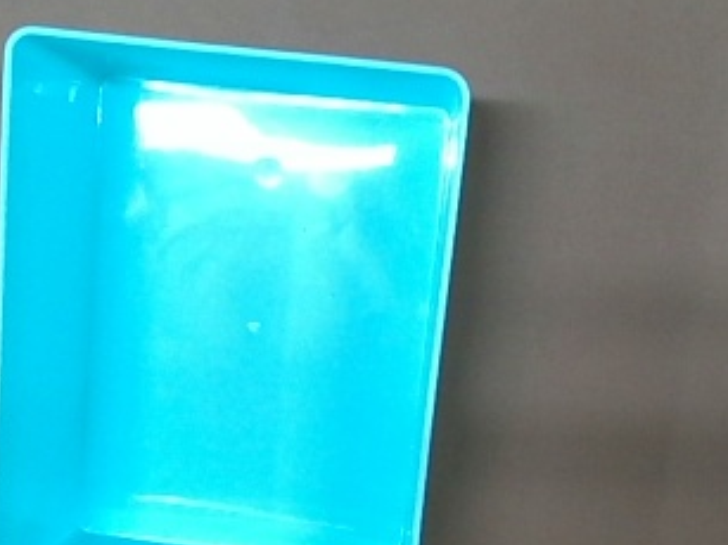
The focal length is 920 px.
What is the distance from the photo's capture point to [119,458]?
0.609 meters

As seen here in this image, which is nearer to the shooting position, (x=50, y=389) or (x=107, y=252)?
(x=50, y=389)

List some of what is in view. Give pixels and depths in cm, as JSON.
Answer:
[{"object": "turquoise bin", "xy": [32, 340], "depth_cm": 53.6}]

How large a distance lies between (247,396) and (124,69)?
0.701 feet

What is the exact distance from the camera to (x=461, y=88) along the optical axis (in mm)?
461

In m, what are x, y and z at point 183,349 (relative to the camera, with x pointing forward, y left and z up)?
(0.598, 0.115, -0.051)

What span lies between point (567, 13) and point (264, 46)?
18.5cm

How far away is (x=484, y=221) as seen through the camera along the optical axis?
572mm

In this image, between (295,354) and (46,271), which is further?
(295,354)

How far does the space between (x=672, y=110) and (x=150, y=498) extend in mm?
415

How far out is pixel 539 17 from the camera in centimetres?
56.0

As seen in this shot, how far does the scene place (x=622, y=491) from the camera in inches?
22.61

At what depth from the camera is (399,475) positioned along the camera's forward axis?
1.930 ft

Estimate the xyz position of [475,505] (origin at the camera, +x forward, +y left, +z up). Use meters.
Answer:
(0.586, -0.073, -0.152)

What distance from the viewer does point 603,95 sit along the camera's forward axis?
0.558 metres

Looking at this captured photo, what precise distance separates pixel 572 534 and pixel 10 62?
43.1 cm

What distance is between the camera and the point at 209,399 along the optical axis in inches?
23.59
